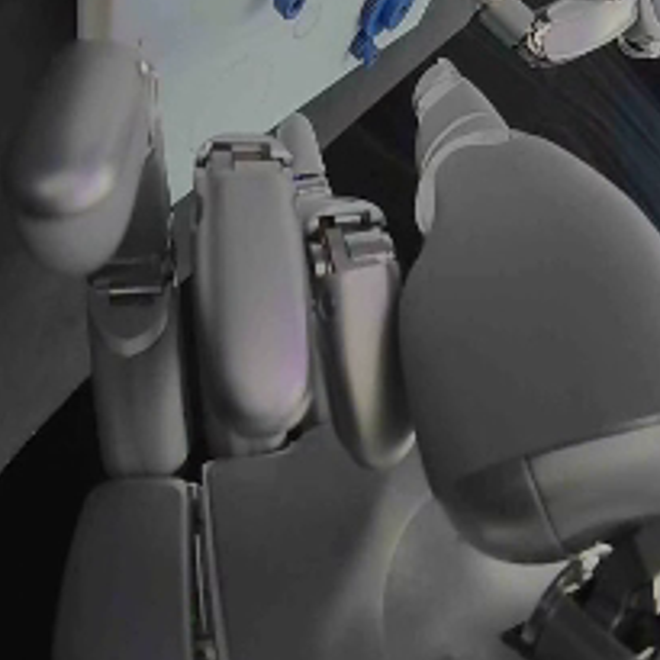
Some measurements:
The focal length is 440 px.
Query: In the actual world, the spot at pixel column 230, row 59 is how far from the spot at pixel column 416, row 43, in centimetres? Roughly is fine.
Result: Somewhere around 41 cm.
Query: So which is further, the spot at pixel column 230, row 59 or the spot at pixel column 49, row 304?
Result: The spot at pixel column 49, row 304 is farther.
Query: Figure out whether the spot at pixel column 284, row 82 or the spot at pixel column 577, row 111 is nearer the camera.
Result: The spot at pixel column 284, row 82, I think.
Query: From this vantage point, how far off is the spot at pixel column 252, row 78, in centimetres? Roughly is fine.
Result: Roughly 21 cm from the viewpoint.
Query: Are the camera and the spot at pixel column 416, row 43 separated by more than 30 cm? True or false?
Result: True.
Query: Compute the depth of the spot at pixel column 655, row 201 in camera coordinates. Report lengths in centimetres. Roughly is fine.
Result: 157 cm.
